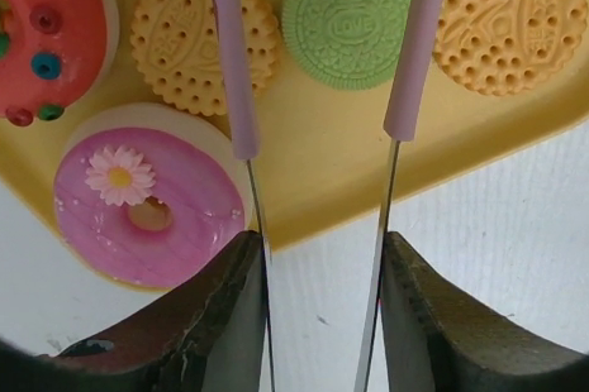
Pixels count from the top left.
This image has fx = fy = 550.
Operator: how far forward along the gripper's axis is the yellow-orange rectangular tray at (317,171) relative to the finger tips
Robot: 54 mm.
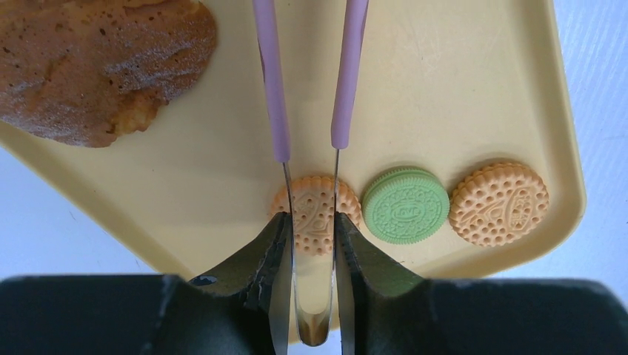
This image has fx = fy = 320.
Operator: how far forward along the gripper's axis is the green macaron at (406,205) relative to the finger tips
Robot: 14 mm.
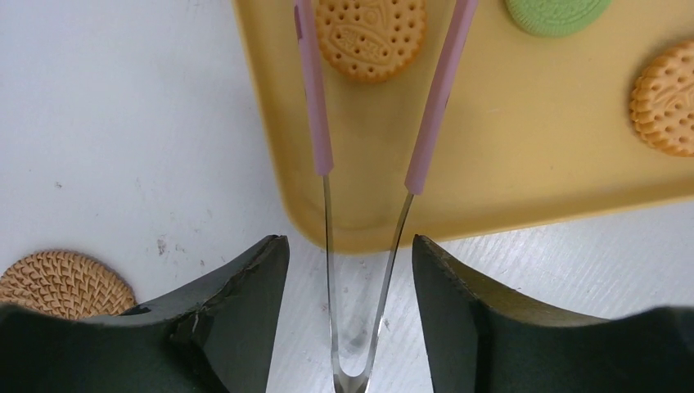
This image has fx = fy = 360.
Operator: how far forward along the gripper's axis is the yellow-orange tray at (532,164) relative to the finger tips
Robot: 38 mm.
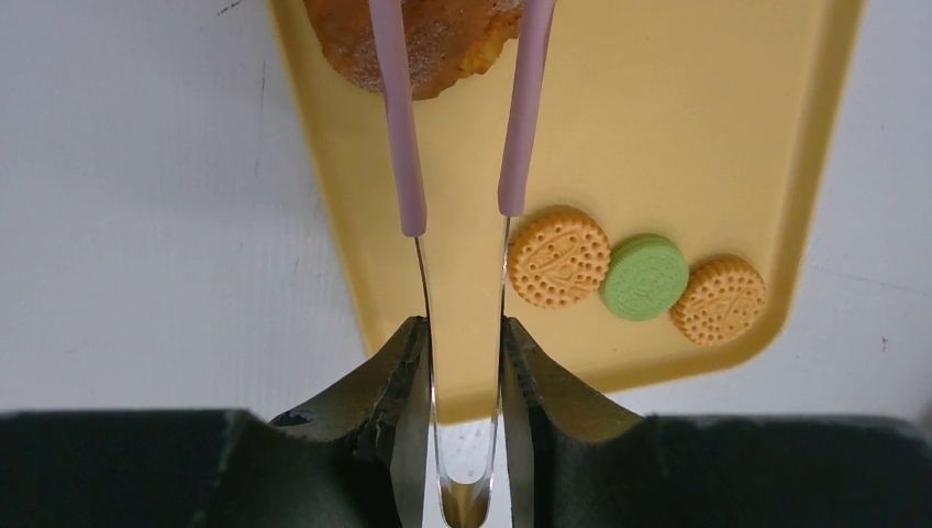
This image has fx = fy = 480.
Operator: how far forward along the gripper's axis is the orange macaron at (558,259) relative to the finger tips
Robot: 63 mm.
